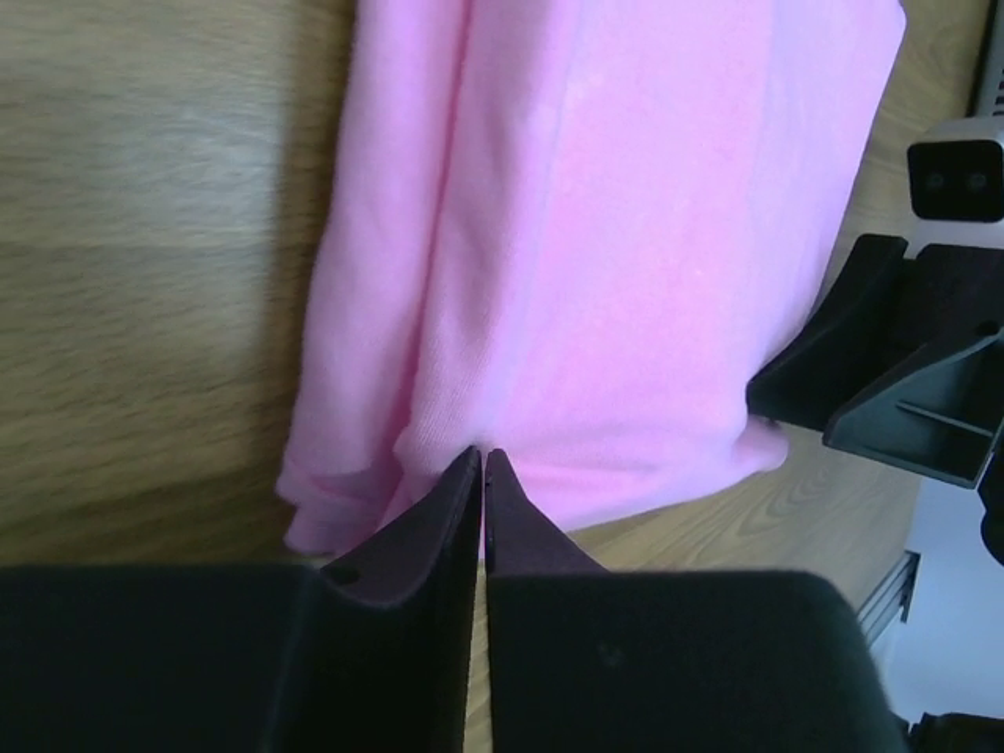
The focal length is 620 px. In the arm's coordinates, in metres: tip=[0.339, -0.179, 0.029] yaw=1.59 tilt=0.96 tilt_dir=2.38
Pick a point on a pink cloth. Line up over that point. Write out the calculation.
Pink cloth: pixel (587, 210)
Spot straight below the gripper: (438, 445)
Offset right in the image ~ 0.041 m
Offset up in the image ~ 0.059 m
Image right, in the arm's axes = (cos(yaw), sin(yaw)) = (cos(1.59), sin(1.59)) = (-0.019, 1.000)
Image up, in the arm's axes = (-sin(yaw), cos(yaw)) = (-1.000, -0.019)
Move = offset right * image right + offset up * image up = 0.041 * (-0.019, 1.000) + 0.059 * (-1.000, -0.019) = (-0.060, 0.040) m
New position = tip + move = (0.339, -0.179) + (-0.060, 0.040) = (0.279, -0.139) m
Length of the move = sqrt((-0.060)**2 + 0.040**2) = 0.072 m
Lined up before the move (within 0.02 m)? 0.072 >= 0.02, so no
